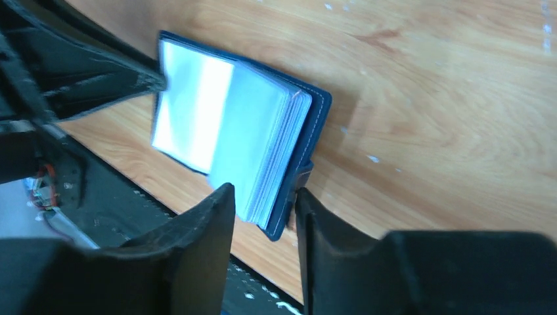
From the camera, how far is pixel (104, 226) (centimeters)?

~34.2 centimeters

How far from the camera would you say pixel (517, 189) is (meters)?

~0.145 meters

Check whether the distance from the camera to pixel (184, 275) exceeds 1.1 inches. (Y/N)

Y

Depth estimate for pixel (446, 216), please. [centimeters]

~16.4 centimeters

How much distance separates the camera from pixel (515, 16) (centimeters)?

~13.0 centimeters

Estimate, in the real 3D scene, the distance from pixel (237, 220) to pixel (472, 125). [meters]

~0.181 meters

